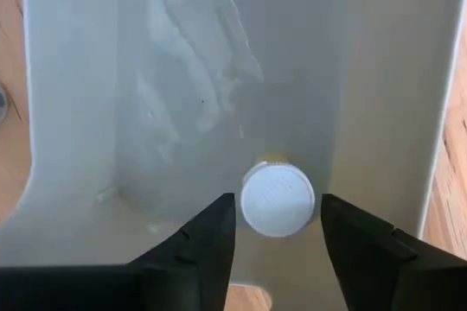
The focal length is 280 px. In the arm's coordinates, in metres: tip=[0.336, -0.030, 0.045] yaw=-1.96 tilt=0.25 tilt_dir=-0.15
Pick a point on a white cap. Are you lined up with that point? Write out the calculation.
White cap: pixel (277, 199)
Going straight down, the gripper lands at: (282, 204)
Gap right in the image ≈ -0.002 m
Gap up in the image ≈ 0.004 m
Image right, in the arm's axes = (cos(yaw), sin(yaw)) = (cos(-1.96), sin(-1.96)) = (-0.379, -0.925)
Image up, in the arm's axes = (-sin(yaw), cos(yaw)) = (0.925, -0.379)
Move = gap right × image right + gap up × image up = -0.002 × (-0.379, -0.925) + 0.004 × (0.925, -0.379) = (0.004, 0.000) m
Target = tip + move = (0.336, -0.030) + (0.004, 0.000) = (0.340, -0.030) m
Length of the move = √(0.004² + 0.000²) = 0.004 m
Lined up (within 0.02 m)? 0.004 < 0.02, so yes
